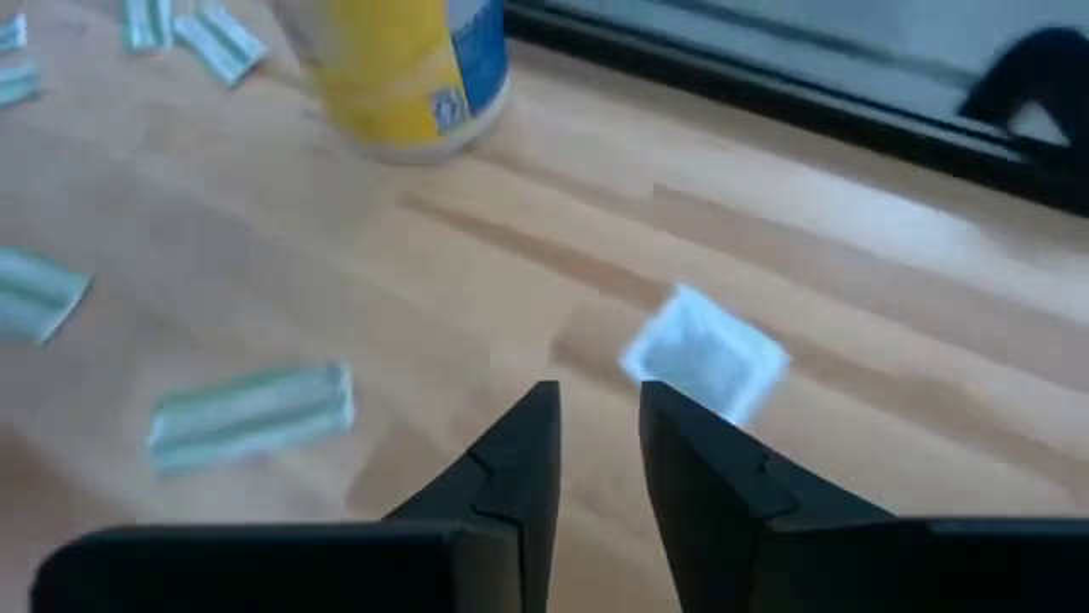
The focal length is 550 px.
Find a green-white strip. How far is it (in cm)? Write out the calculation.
Location: (269, 409)
Opposite edges: (149, 440), (350, 391)
Size in pixels = √((350 − 149)² + (440 − 391)²) = 207 px
Real size ≈ 9.0 cm
Distance from the camera = focal length × real size / size in pixels = 550 × 9.0 / 207 = 23.9 cm
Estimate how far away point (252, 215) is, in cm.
29.4
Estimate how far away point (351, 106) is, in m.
0.271
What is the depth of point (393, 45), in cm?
24.0
